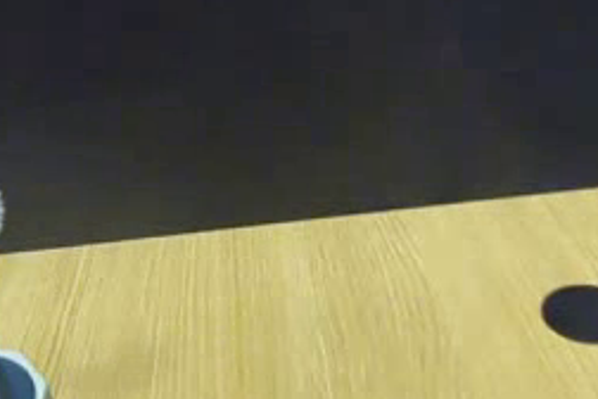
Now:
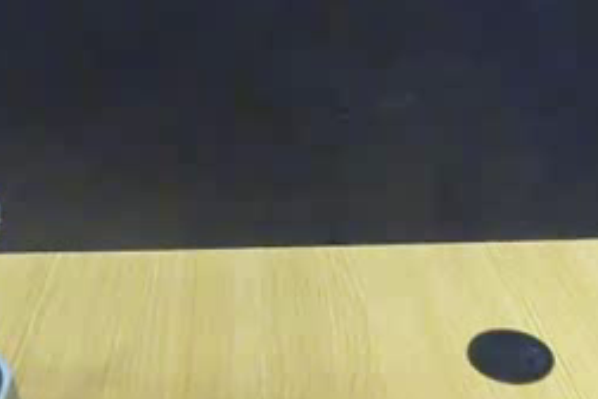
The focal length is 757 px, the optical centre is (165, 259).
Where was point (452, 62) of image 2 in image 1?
[489, 4]
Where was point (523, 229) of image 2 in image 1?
[580, 177]
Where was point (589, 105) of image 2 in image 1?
out of view
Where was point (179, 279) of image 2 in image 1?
[220, 261]
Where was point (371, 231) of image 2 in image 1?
[419, 194]
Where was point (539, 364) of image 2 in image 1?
out of view
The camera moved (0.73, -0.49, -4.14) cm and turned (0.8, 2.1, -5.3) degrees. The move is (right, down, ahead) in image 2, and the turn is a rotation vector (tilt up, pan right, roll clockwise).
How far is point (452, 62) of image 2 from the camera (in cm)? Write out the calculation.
In image 1: (489, 4)
Lens distortion: too large to triangulate
Estimated depth ~ 44.2 cm
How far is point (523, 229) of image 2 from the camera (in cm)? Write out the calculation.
In image 1: (580, 177)
Lens distortion: too large to triangulate
Estimated depth ~ 52.5 cm
